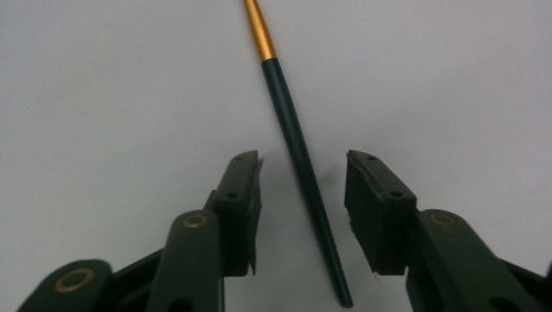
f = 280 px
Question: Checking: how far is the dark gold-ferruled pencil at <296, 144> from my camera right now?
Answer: Measured from the camera, the dark gold-ferruled pencil at <296, 144> is 4.7 inches away.

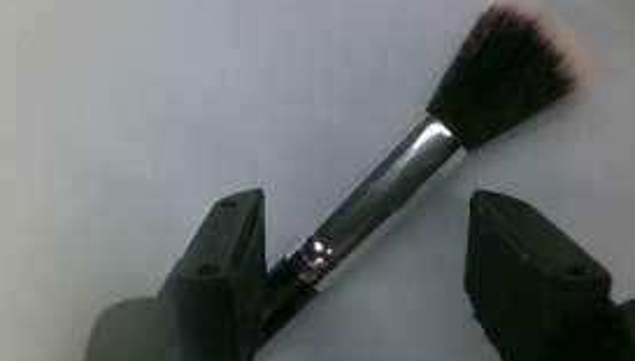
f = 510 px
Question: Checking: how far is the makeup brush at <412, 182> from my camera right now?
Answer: Measured from the camera, the makeup brush at <412, 182> is 4.4 inches away.

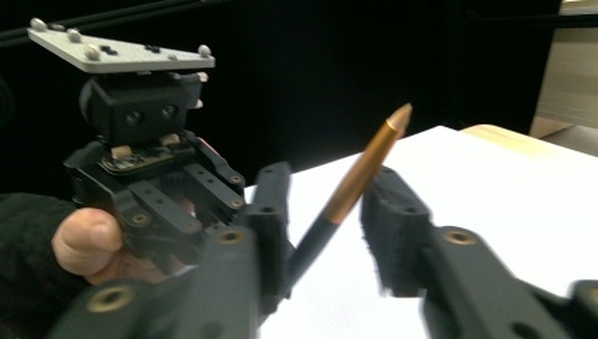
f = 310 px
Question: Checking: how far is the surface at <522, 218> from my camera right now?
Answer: Measured from the camera, the surface at <522, 218> is 13.1 inches away.

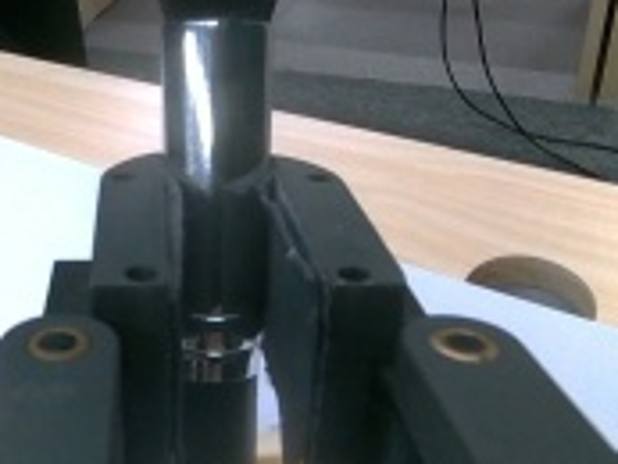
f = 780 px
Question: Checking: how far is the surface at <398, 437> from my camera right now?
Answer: Measured from the camera, the surface at <398, 437> is 3.1 inches away.

